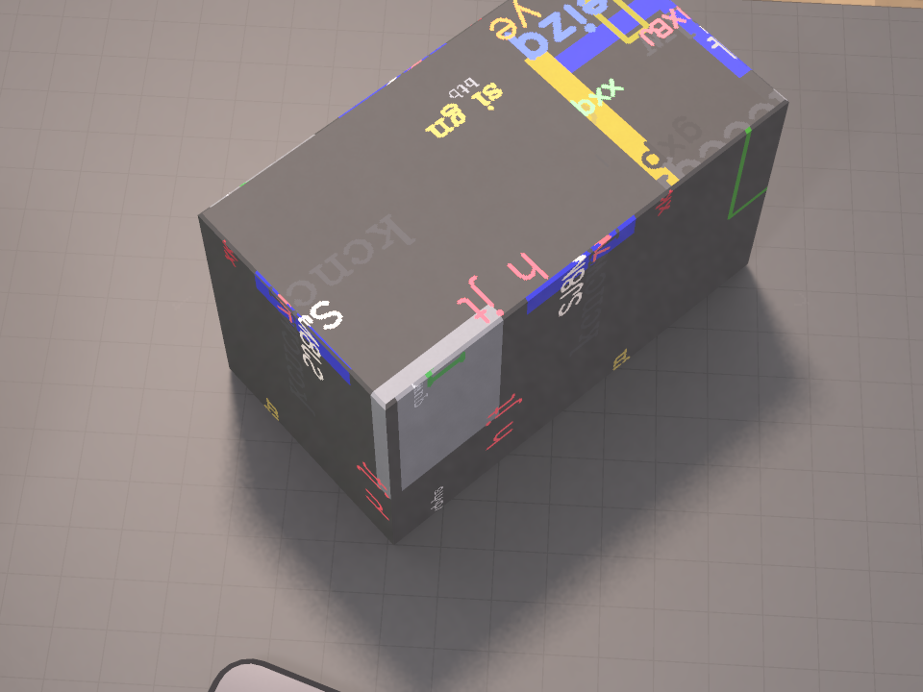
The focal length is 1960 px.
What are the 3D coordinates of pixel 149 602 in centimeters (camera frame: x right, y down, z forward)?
(-7.7, 6.3, 48.1)

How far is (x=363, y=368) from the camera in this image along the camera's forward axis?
1.403 ft

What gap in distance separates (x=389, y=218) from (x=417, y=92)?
3.6 cm

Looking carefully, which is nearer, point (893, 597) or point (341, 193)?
point (341, 193)

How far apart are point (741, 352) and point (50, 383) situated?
18.1cm

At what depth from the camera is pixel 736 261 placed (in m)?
0.521

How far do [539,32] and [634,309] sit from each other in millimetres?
73

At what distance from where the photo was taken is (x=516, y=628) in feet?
1.570

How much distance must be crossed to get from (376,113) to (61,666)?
15.3 cm

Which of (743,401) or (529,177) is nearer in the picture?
(529,177)

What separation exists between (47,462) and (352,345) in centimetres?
11.1

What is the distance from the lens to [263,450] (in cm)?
50.2

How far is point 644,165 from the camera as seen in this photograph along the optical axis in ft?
1.490

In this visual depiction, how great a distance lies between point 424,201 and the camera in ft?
1.473

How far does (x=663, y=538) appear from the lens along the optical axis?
490 mm

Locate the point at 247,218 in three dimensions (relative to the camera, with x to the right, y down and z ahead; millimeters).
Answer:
(-49, -29, 446)

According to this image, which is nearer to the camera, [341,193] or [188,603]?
[341,193]

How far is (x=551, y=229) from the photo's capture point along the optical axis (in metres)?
0.445

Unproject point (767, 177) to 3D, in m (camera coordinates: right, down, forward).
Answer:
(0.077, -0.042, 0.491)

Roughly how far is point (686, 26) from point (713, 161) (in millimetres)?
38

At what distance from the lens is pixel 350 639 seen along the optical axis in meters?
0.477
